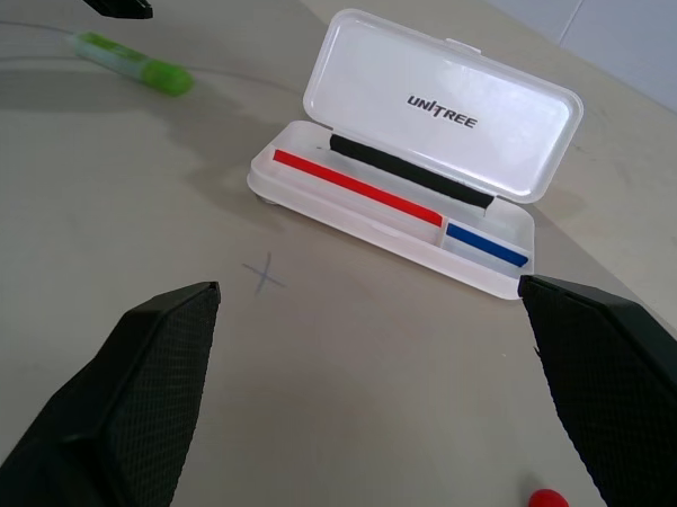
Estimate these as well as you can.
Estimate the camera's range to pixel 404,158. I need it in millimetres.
298 mm
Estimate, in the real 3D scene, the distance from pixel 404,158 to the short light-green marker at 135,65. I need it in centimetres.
24.2 cm
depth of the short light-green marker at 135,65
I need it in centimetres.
36.6 cm
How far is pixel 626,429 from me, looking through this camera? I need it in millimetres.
66 mm
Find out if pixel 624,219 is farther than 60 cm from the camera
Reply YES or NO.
NO
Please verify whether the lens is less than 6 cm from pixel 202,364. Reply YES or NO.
NO
